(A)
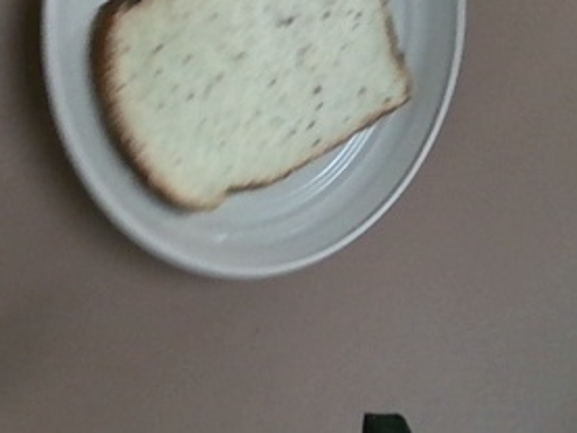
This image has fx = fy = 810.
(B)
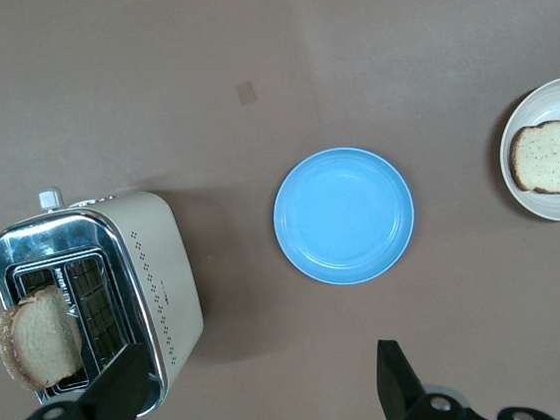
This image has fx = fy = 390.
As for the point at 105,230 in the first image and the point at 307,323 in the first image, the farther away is the point at 307,323 in the first image.
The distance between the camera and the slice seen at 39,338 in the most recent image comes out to 407mm.
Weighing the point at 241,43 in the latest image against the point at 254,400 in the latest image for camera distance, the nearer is the point at 241,43 in the latest image.
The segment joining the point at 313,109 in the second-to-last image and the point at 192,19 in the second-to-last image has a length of 70mm.
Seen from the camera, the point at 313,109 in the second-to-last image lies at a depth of 340mm.
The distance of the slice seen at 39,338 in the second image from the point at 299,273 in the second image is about 336mm.
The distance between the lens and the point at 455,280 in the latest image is 575mm.
